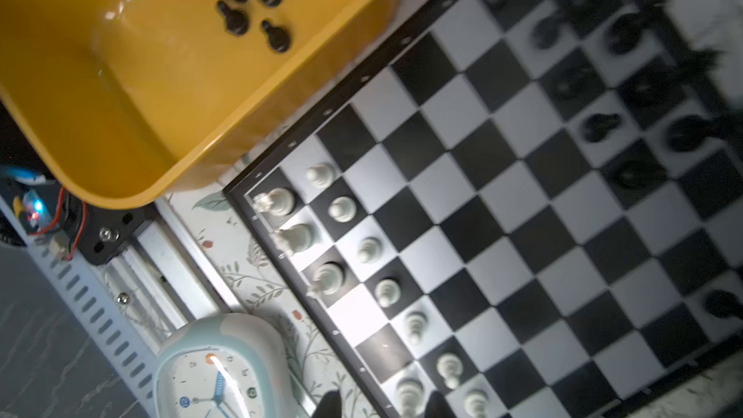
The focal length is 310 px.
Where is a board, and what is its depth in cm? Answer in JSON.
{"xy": [534, 249], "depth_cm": 20.0}
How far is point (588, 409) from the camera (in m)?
0.21
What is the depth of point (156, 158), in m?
0.23
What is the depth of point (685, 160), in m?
0.18
